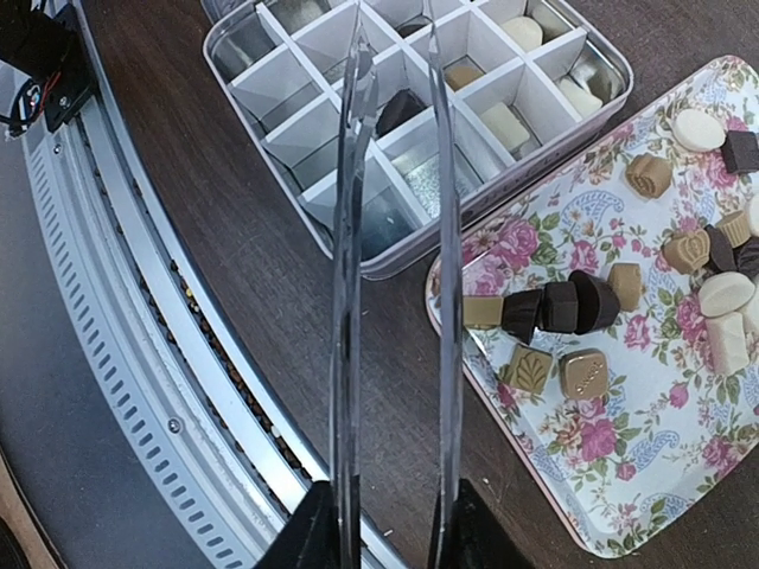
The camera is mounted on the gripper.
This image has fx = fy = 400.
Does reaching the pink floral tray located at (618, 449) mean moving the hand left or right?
I'd say right.
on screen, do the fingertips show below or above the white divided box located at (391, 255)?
In the picture, the fingertips are below the white divided box located at (391, 255).
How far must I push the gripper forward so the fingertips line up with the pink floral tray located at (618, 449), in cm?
I'd say 7.4 cm.
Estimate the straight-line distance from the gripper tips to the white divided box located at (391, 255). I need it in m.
It measures 0.102 m.
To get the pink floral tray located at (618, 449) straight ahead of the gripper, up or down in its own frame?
The gripper should go down.
